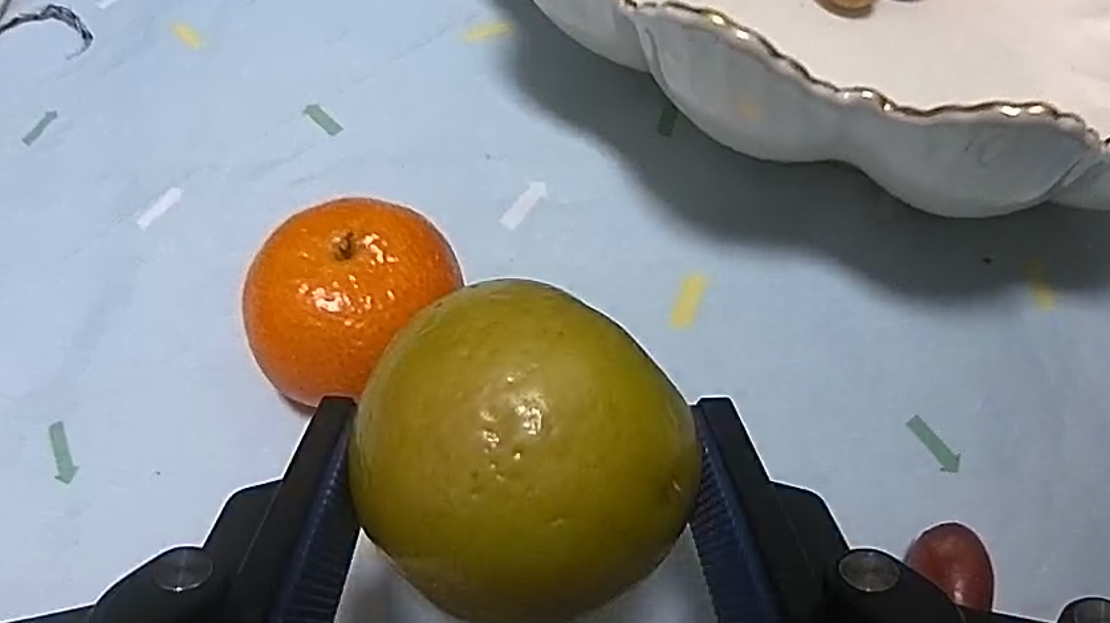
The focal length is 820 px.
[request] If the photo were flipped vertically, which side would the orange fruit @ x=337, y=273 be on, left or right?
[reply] left
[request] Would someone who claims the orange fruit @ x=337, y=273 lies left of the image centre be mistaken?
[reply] no
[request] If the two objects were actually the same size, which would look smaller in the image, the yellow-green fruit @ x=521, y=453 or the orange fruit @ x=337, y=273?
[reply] the orange fruit
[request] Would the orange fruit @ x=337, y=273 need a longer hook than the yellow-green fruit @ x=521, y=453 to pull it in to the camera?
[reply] yes
